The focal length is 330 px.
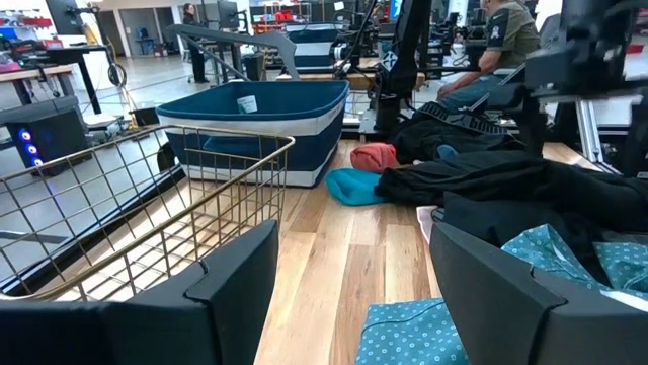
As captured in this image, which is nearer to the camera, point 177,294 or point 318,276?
point 177,294

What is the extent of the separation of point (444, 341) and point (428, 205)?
250 millimetres

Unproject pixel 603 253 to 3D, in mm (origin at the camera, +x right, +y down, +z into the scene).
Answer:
(255, 63, 297)

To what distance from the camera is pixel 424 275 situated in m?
0.348

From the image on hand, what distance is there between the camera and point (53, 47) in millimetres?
3302

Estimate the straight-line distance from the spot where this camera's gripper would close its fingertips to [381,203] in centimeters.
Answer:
38.7

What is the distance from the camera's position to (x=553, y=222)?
0.310 meters

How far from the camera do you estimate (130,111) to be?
3570 millimetres

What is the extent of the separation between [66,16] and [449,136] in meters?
4.288

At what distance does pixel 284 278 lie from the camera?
35.4 cm

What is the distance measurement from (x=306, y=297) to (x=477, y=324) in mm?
267

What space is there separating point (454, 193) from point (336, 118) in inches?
8.78

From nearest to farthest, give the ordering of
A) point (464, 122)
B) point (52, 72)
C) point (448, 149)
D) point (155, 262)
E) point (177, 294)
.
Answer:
point (177, 294) → point (155, 262) → point (448, 149) → point (464, 122) → point (52, 72)

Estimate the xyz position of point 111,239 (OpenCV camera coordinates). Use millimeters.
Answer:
(-283, 71, 429)

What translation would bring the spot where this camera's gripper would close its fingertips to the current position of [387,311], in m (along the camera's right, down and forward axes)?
(0.041, 0.086, 0.165)

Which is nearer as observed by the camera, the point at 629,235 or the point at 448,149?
the point at 629,235

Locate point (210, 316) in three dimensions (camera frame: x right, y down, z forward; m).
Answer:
(-0.021, 0.023, 0.058)

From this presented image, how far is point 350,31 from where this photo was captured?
72.04 inches

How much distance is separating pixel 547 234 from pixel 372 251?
17.7 centimetres

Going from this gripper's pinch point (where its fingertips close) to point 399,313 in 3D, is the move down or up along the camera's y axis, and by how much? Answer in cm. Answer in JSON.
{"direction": "down", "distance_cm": 8.5}

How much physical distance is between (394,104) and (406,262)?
1.467ft

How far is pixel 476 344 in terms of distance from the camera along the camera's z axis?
81mm

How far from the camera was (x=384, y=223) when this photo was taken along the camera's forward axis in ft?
1.440

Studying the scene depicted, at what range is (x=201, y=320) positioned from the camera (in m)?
0.055

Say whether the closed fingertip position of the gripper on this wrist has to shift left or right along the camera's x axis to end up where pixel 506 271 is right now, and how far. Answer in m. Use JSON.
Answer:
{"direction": "right", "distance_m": 0.029}

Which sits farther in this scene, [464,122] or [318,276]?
[464,122]

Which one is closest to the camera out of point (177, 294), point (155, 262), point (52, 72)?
point (177, 294)
